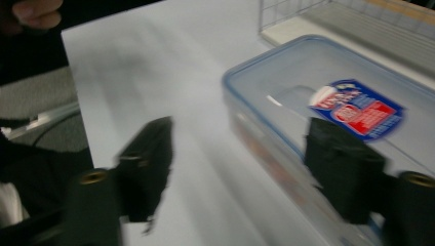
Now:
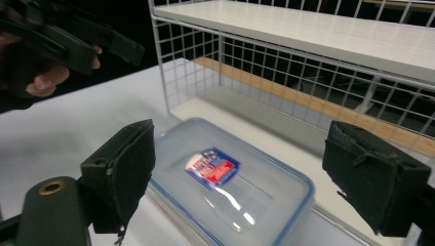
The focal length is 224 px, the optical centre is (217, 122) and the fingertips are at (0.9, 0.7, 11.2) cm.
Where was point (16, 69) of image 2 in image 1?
out of view
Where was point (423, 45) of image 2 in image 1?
out of view
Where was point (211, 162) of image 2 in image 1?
[353, 100]
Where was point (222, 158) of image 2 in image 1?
[370, 96]
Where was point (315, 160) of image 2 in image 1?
out of view
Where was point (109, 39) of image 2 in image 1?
out of view
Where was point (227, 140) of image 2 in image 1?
[373, 71]
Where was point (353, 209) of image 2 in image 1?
out of view
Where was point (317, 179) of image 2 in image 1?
out of view
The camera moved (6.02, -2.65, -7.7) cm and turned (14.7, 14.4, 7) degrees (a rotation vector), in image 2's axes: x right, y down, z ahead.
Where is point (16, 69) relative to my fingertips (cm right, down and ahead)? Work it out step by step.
Match in image 1: out of view, so can't triangulate
Depth by eye: about 21.4 cm
Right of the camera: about -19.3 cm
Down from the camera: about -5.2 cm
From the fingertips = (right, down, depth) - fingertips = (-19.3, -5.2, 21.4) - (0.9, 0.7, 11.2) = (-20.2, -5.9, 10.2) cm
Between the fingers? no
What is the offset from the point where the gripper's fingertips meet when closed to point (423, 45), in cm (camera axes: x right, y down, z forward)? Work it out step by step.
Match in image 1: out of view, so can't triangulate
Depth by eye: about 19.6 cm
Right of the camera: about 18.2 cm
Down from the camera: about -6.8 cm
From the fingertips = (right, down, depth) - fingertips = (18.2, -6.8, 19.6) - (0.9, 0.7, 11.2) = (17.3, -7.5, 8.4) cm
Between the fingers? no
